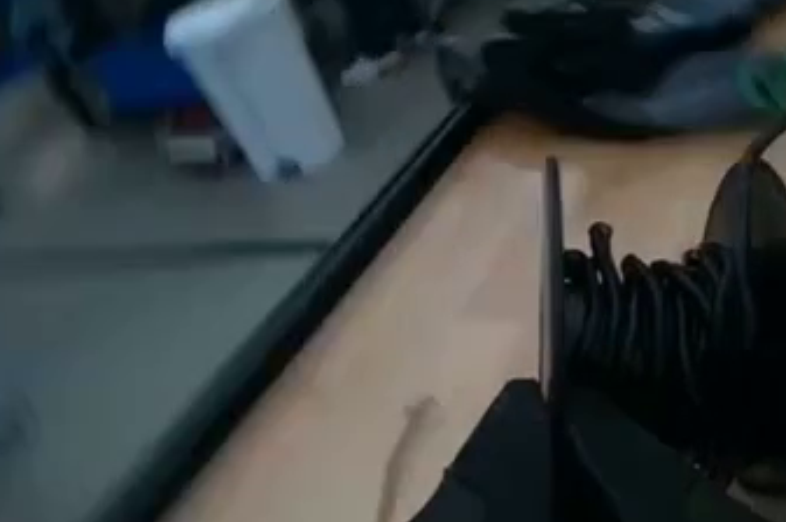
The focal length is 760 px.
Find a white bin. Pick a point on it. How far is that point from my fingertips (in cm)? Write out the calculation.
Where the fingertips would meet: at (564, 422), depth ≈ 11.0 cm
White bin: at (234, 36), depth ≈ 244.3 cm
Ahead = object depth − fingertip depth = 244.3 − 11.0 = 233.3 cm
Right of the fingertips ≈ -85.6 cm
Down from the fingertips ≈ -84.7 cm
Total distance = √(ahead² + right² + down²) = √(233.3² + (-85.6)² + (-84.7)²) = 262.5 cm
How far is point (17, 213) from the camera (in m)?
3.671
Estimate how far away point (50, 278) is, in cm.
285.3
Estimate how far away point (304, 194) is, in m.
2.641
